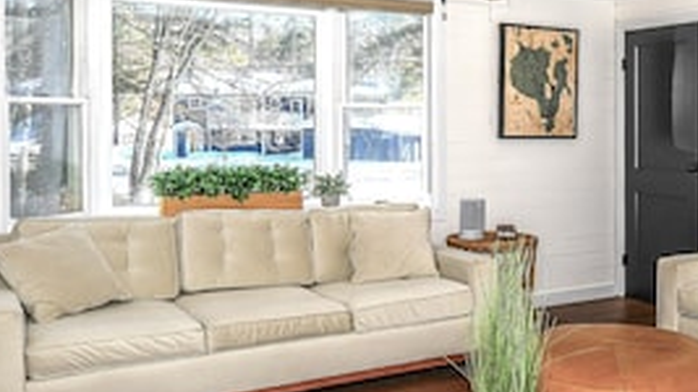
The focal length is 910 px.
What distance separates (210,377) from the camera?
4294mm

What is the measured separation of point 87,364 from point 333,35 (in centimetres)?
284

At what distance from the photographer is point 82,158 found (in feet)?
17.7

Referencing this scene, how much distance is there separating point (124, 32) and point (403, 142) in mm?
1896

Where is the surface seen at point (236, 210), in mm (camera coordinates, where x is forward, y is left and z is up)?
(5297, 611, -91)

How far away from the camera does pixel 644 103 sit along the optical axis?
6.69m

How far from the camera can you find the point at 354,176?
617 centimetres

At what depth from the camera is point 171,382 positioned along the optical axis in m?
4.21

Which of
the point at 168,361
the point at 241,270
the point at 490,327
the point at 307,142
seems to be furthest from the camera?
the point at 307,142

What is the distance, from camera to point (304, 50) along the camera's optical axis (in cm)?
600

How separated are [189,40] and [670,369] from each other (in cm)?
359

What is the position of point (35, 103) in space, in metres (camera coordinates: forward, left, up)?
(5.25, 1.64, 0.47)

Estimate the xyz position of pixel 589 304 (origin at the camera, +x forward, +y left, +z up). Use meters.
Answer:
(6.71, -1.83, -0.82)

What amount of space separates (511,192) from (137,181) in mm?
2605

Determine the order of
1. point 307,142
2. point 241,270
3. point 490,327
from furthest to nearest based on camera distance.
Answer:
point 307,142 → point 241,270 → point 490,327

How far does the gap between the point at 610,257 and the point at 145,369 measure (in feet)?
13.5

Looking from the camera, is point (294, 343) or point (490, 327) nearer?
point (490, 327)

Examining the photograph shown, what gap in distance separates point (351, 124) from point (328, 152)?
263 millimetres

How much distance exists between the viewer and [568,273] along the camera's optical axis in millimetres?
6821

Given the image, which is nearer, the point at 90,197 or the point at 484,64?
the point at 90,197

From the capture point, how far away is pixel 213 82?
18.9 feet

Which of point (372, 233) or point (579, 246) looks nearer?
point (372, 233)

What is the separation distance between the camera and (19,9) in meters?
5.23
